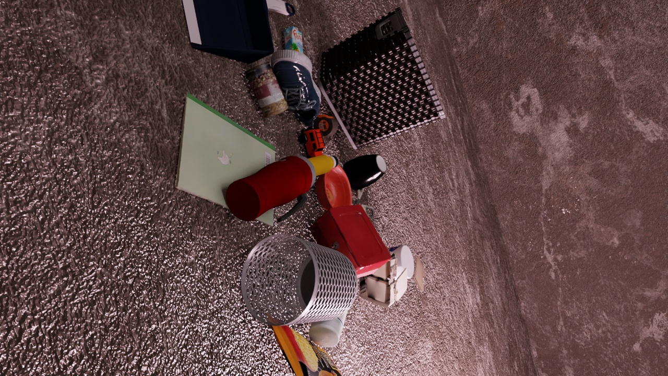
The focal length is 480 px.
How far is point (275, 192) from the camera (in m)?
0.880
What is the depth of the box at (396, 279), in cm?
119.2
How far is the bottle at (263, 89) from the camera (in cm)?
101.1
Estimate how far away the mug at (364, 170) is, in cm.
130.6
